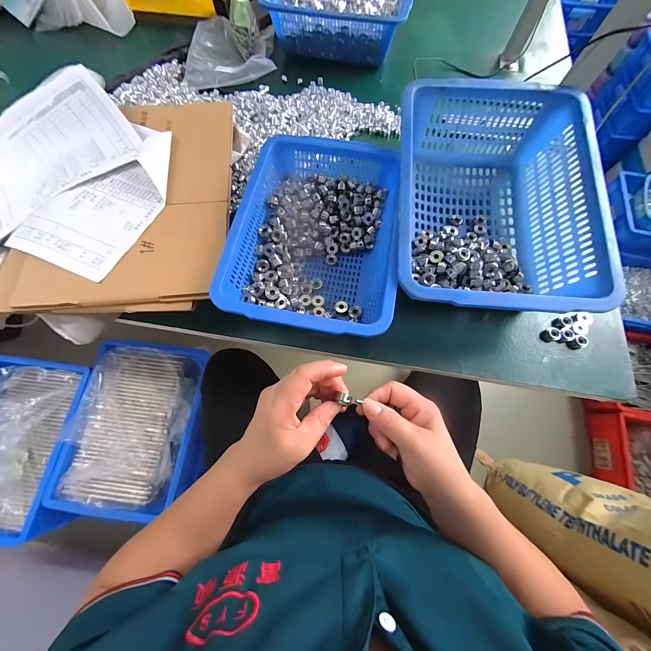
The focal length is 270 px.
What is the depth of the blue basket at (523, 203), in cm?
42.2
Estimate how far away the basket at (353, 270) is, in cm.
42.6
